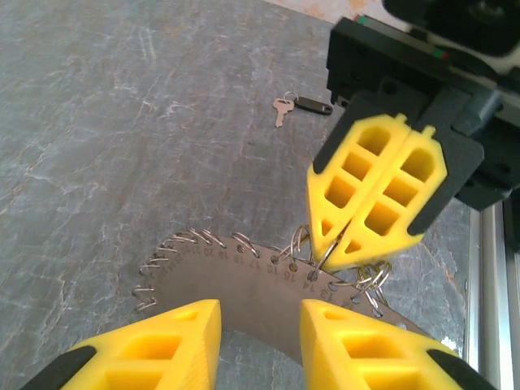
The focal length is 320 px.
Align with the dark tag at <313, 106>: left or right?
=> right
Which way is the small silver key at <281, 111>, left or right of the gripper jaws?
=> right
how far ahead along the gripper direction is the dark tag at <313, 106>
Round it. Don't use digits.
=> thirty-three centimetres
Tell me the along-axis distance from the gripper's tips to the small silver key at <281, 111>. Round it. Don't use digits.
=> thirty-two centimetres
